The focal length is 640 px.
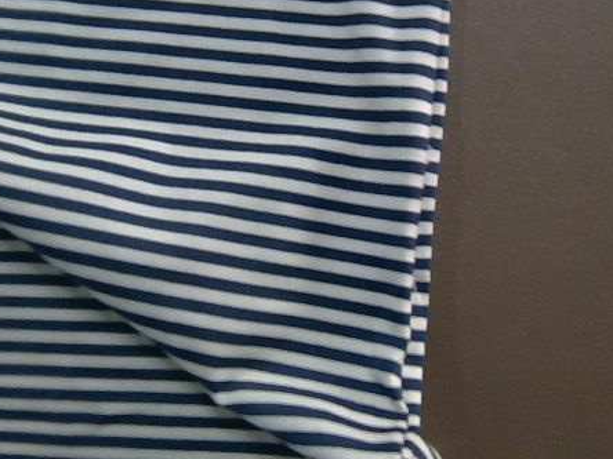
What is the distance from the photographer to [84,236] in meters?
0.168

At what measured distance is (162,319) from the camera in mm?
167

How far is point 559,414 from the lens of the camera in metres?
0.171

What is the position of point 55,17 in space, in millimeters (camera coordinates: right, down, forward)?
(-74, -63, 192)

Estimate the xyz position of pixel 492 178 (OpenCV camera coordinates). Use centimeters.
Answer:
(5.2, -1.4, 17.3)

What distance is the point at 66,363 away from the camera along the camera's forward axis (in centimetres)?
18.4

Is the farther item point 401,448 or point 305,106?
point 305,106

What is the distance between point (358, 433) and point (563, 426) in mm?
59

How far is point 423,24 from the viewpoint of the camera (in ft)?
0.558

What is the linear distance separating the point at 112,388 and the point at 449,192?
0.107 m

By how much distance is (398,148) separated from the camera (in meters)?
0.167

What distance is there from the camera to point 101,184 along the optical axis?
173 millimetres

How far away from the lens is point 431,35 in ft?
0.554

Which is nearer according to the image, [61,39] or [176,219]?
[176,219]

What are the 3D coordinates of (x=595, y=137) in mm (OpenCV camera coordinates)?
(80, -25, 169)

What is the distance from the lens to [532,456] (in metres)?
0.172

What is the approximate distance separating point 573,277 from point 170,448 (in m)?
0.118

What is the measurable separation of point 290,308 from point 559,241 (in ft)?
0.248

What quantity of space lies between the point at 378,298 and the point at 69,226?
3.22 inches

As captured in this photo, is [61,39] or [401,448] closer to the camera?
[401,448]

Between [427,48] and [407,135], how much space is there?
0.98 inches
